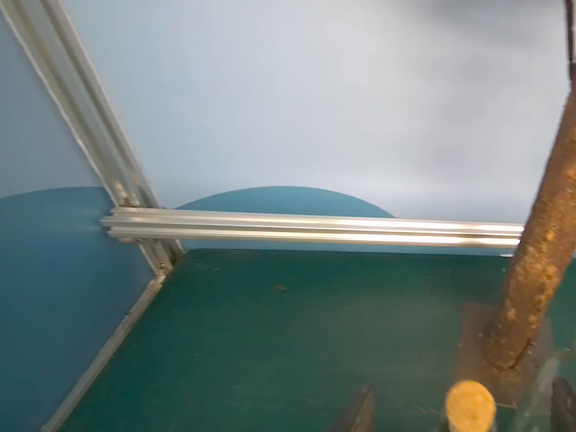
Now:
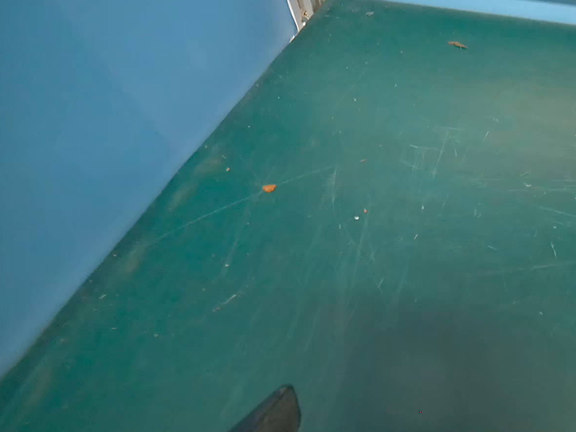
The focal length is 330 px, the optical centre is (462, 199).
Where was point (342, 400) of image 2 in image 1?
out of view
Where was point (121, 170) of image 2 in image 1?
out of view
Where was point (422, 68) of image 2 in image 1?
[250, 315]
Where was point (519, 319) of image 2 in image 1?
out of view
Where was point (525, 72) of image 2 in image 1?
[326, 305]
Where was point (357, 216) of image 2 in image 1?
out of view
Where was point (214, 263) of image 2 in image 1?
out of view
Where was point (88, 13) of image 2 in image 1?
out of view
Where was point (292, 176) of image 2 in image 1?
out of view
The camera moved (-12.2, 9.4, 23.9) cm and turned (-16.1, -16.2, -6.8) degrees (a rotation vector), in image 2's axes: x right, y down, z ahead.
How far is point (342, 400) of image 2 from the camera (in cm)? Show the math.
Match in image 1: out of view, so can't triangulate
Depth ≈ 15.9 cm
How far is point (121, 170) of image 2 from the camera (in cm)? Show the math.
Match in image 1: out of view, so can't triangulate
Depth ≈ 24.5 cm
